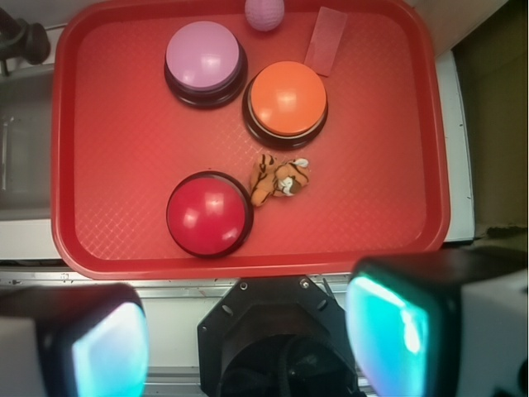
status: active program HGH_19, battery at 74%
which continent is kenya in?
kenya is in africa.

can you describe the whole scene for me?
a tray holds three round domed buttons with dark bases, along with a small striped toy animal, a little ball and a flat pinkish strip. black gripper parts with a bluish glow show at the bottom, and there's a grey sink-like basin with a dark tap on the left.

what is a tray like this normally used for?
carrying food or small items

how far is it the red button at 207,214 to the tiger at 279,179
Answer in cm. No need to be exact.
7 cm.

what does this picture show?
it's a view from above of a tray with a few colourful objects on it, with parts of a robot gripper at the bottom.

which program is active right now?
the active program is HGH_19.

